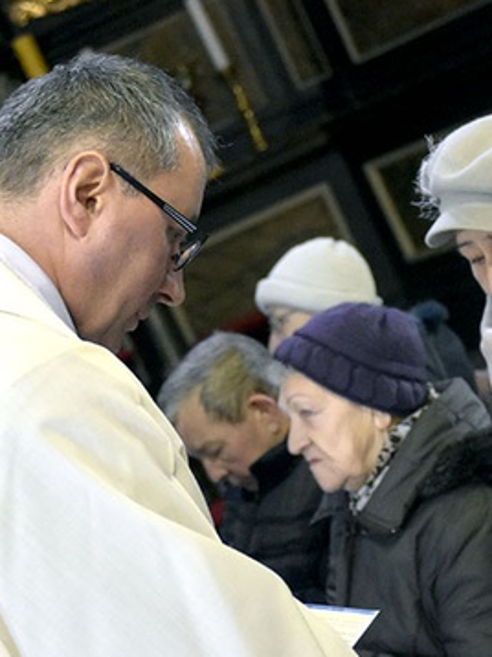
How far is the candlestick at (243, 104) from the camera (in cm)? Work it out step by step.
Edges: (228, 68), (265, 151)
Actual size ≈ 39.9 cm
Size in pixels = √((265 - 228)² + (151 - 68)²) = 91 px
Focal length ≈ 1560 px
Distance from the camera = focal length · actual size / size in pixels = 1560 · 39.9 / 91 = 684.0 cm
